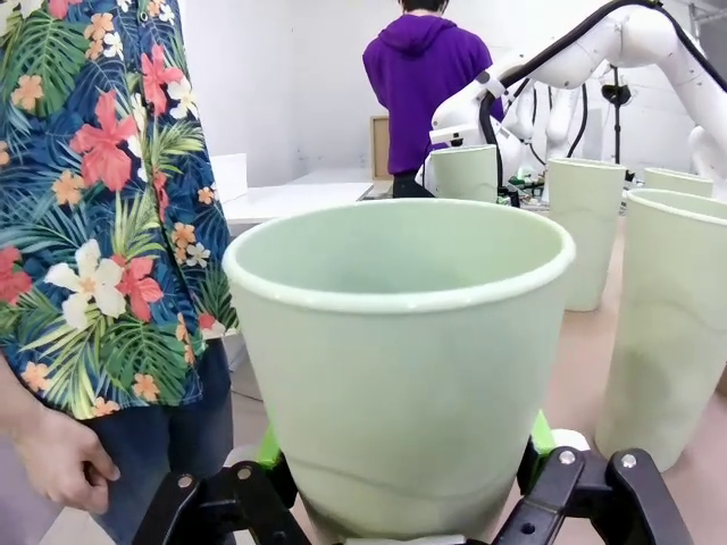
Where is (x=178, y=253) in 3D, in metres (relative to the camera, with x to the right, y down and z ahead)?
(-0.214, -0.030, 0.438)

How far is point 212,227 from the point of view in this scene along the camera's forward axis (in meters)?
0.455

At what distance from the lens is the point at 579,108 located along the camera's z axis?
165.5 centimetres

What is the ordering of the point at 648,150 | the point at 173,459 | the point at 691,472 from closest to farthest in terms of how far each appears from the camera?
the point at 691,472 → the point at 173,459 → the point at 648,150

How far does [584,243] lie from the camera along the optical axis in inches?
15.26

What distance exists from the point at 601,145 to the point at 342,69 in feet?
6.997

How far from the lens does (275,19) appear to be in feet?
8.143

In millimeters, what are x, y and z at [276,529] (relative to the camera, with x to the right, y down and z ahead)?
(-18, 51, 72)

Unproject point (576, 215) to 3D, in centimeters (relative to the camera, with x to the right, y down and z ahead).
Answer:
(21.5, -6.6, 37.9)

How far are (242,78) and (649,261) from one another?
2376mm

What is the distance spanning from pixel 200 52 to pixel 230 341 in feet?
4.716

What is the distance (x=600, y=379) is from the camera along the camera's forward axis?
0.942ft

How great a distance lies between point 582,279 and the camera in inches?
15.86

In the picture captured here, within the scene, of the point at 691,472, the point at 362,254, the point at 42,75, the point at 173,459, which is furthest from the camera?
the point at 173,459

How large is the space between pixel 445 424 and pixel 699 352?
174 millimetres

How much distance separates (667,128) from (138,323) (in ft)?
13.322

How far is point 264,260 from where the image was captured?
0.323 feet

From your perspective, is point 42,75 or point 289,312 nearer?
point 289,312

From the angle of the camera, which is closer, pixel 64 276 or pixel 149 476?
pixel 64 276

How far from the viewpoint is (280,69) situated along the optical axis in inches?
105.39

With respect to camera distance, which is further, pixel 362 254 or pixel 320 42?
pixel 320 42

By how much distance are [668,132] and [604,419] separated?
3913 millimetres

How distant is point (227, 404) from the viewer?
595 millimetres
